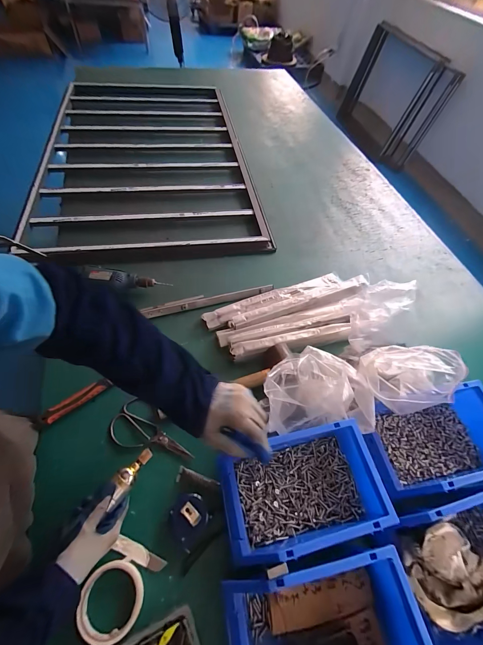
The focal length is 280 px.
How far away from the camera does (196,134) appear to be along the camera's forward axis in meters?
1.210

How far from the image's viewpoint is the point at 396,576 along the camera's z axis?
39.0cm

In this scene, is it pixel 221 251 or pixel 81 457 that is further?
pixel 221 251

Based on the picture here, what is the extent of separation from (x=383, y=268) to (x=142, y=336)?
79.8 centimetres

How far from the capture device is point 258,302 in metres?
0.738

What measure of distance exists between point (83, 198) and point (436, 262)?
1.172m

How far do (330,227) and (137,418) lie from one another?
0.836m

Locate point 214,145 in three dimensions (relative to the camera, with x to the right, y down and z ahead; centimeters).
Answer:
(-11.2, -74.4, 117.1)

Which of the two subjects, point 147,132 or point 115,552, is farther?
point 147,132

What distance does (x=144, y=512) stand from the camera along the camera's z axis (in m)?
0.501

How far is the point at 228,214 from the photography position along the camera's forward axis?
3.068ft

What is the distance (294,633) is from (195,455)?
290mm

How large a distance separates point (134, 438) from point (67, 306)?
1.066ft

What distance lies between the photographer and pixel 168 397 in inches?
14.81

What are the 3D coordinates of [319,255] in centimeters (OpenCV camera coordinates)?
(24.5, -21.2, 88.1)

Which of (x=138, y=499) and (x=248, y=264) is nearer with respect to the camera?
(x=138, y=499)

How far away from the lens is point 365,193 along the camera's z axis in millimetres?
1094

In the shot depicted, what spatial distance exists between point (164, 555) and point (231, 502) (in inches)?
5.38

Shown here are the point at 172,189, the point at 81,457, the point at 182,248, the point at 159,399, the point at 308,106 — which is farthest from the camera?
the point at 308,106

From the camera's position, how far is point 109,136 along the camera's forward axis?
1128 mm

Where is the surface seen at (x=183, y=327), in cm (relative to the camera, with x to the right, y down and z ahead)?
(-14.7, 1.2, 71.1)

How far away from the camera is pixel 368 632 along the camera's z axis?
0.423 metres

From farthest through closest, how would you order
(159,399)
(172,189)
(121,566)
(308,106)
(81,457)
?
(308,106)
(172,189)
(81,457)
(121,566)
(159,399)
